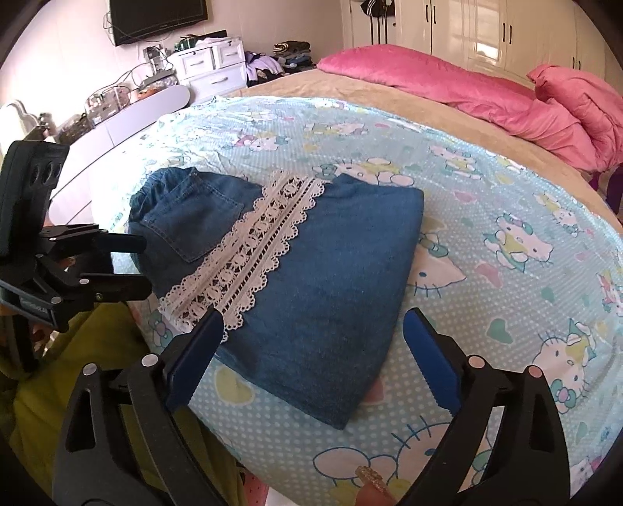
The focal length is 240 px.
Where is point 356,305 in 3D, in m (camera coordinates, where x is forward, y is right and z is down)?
(0.172, 0.033, 0.043)

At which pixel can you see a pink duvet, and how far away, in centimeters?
[467, 86], 55.2 centimeters

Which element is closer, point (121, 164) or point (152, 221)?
point (152, 221)

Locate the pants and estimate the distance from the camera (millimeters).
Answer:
(312, 280), 186 millimeters

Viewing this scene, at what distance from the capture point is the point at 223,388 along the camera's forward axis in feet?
0.49

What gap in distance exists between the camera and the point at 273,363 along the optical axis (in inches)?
5.62

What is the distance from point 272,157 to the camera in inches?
14.76

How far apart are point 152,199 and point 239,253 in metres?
0.16

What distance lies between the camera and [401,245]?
0.643ft

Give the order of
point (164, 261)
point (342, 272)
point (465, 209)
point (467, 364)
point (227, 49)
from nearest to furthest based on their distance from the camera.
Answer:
point (467, 364) → point (342, 272) → point (164, 261) → point (465, 209) → point (227, 49)

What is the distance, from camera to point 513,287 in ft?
0.57

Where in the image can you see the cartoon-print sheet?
(526, 273)

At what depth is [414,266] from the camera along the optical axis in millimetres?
202

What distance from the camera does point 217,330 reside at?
0.10 metres

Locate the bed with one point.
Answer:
[506, 129]

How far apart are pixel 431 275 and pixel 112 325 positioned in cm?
32.3

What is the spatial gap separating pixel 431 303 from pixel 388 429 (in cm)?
10.5

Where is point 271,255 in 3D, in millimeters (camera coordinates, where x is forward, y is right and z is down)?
(204, -35, 7)

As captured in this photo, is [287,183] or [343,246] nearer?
[343,246]

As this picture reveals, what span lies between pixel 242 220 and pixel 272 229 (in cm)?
3.6

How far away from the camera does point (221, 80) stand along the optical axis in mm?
1345
